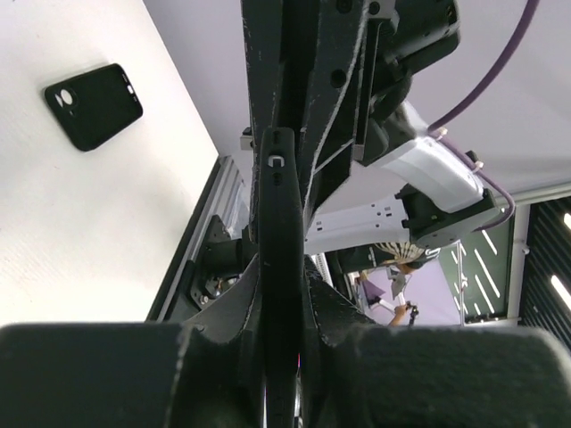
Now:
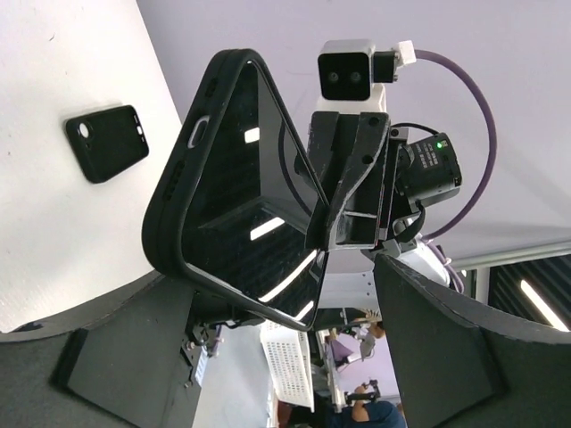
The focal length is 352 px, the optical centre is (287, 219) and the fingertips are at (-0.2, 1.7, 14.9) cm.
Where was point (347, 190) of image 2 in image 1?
[315, 144]
